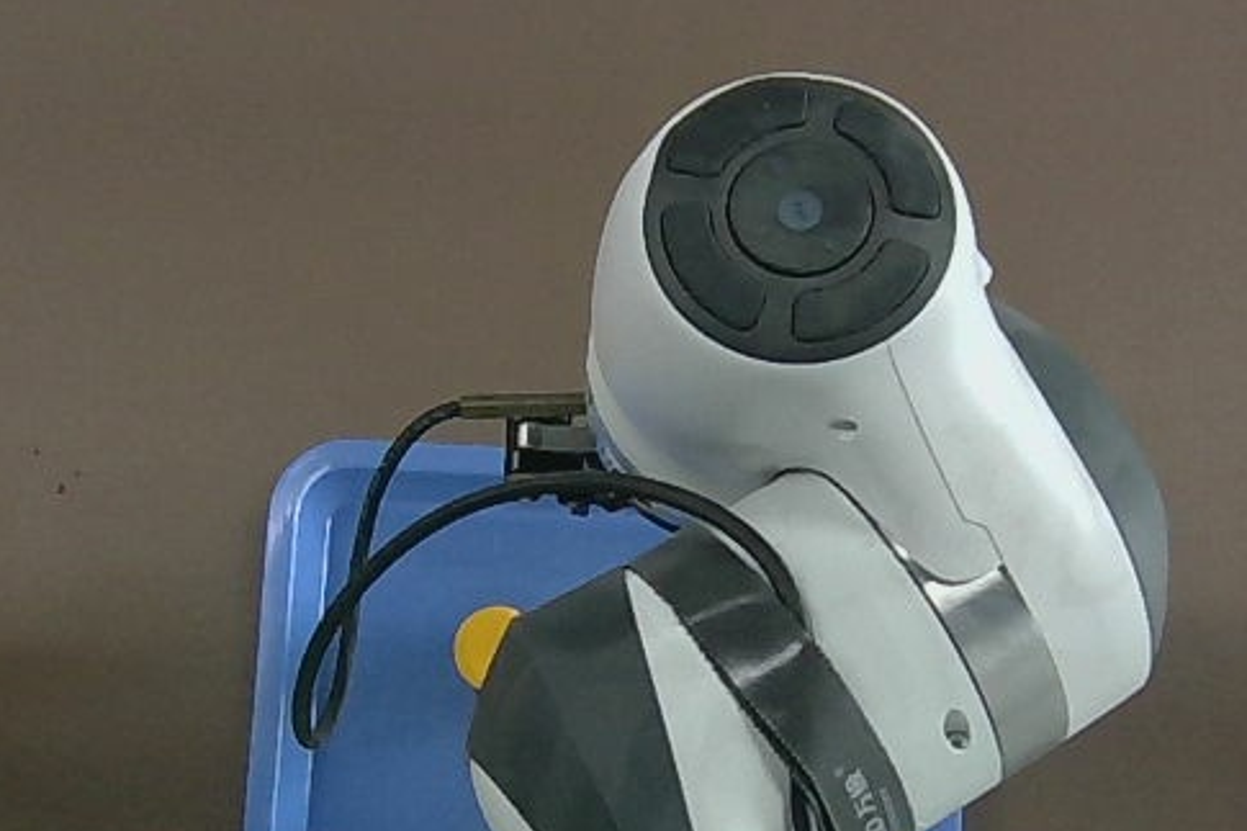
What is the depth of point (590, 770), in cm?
40.1
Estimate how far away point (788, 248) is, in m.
0.385
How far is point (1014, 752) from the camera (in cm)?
43.0
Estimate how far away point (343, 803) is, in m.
0.846
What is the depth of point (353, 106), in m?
0.888
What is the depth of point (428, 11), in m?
0.889
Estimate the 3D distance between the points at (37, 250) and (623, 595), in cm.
57.1
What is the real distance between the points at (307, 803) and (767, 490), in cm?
45.6
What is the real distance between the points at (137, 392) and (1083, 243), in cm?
47.8
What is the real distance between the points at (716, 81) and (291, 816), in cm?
42.1
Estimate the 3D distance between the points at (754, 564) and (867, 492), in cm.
3.2
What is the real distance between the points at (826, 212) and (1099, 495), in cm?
9.6
